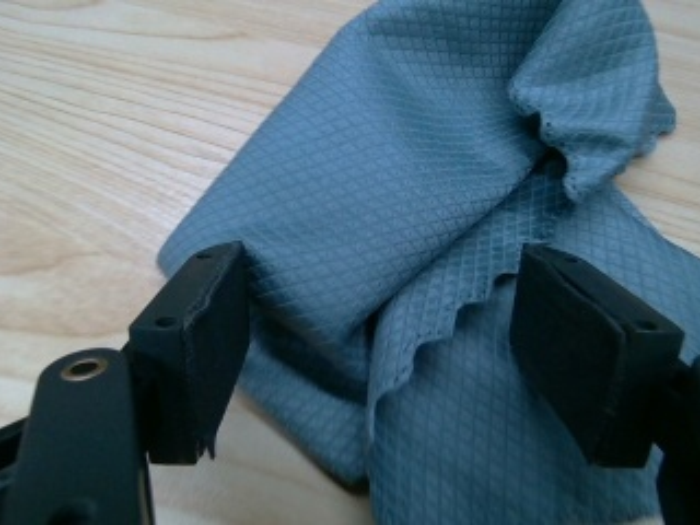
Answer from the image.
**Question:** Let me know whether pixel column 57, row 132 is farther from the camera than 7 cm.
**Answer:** Yep.

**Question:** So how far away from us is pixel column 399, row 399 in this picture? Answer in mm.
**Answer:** 88 mm.

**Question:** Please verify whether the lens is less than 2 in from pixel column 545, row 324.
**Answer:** Nope.

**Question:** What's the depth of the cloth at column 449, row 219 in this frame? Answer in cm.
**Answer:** 9.5 cm.

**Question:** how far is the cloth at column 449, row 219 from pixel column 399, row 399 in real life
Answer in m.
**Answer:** 0.036 m.

